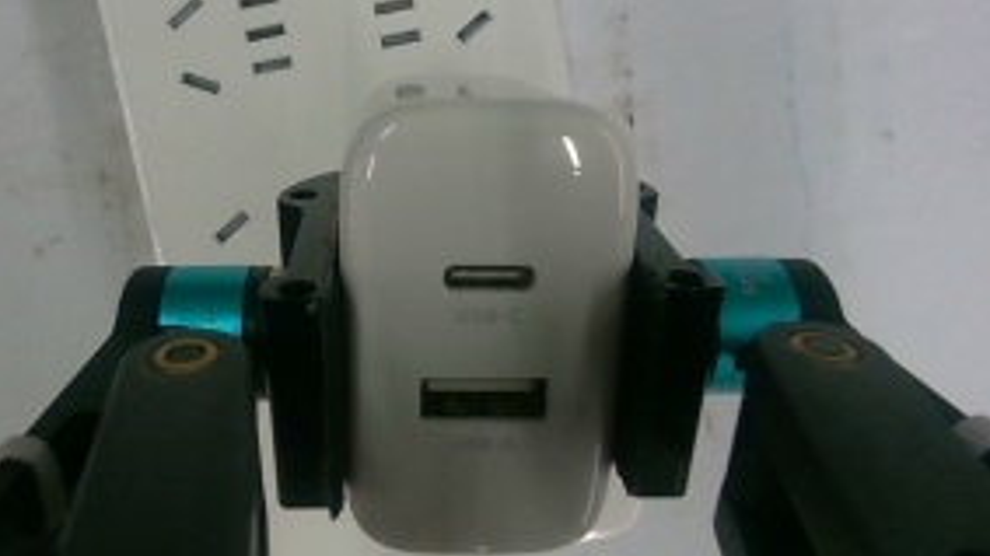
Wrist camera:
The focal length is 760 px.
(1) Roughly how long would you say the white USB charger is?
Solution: 5.8 cm
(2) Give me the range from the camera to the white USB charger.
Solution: 9.2 cm
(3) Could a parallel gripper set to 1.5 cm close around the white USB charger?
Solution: no
